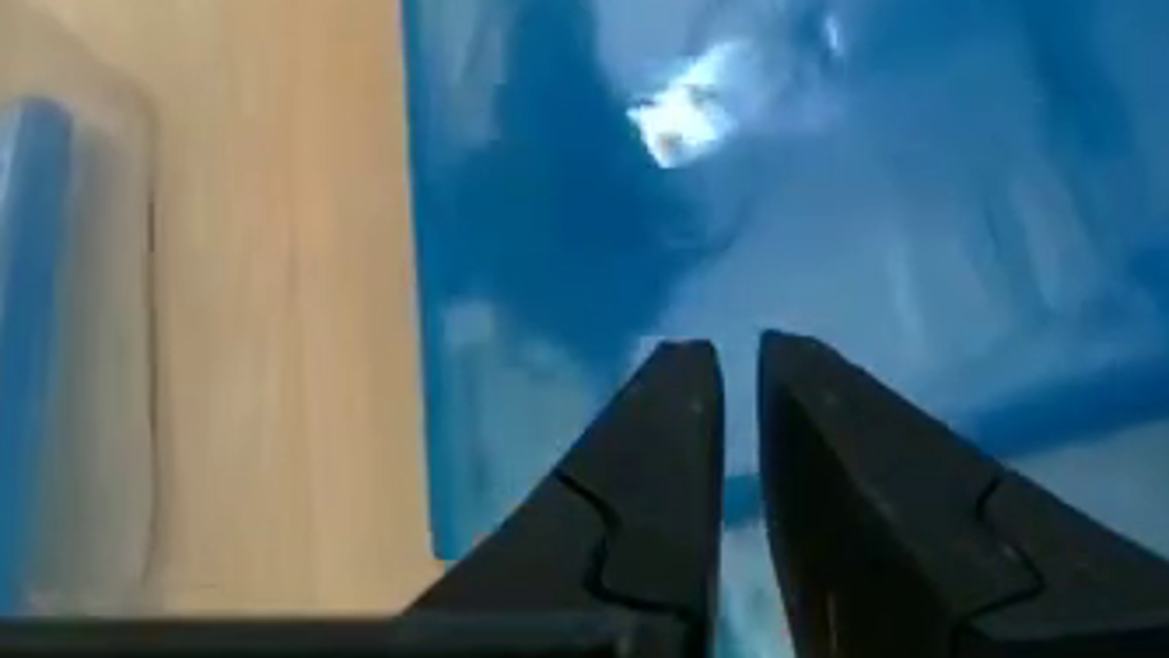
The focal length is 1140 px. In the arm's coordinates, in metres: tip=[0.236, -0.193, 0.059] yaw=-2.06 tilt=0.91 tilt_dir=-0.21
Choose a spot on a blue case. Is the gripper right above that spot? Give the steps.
Blue case: at (1058, 47)
Going straight down, the gripper lands at: (821, 472)
Error right in the picture ≈ 0.040 m
Error up in the picture ≈ 0.055 m
Picture right, in the arm's axes = (cos(yaw), sin(yaw)) = (cos(-2.06), sin(-2.06)) = (-0.470, -0.883)
Picture up, in the arm's axes = (-sin(yaw), cos(yaw)) = (0.883, -0.470)
Move = error right × picture right + error up × picture up = 0.040 × (-0.470, -0.883) + 0.055 × (0.883, -0.470) = (0.030, -0.061) m
Target = tip + move = (0.236, -0.193) + (0.030, -0.061) = (0.266, -0.254) m
Distance to move = √(0.030² + (-0.061)²) = 0.068 m
Lined up (within 0.02 m)? 0.068 ≥ 0.02, so no
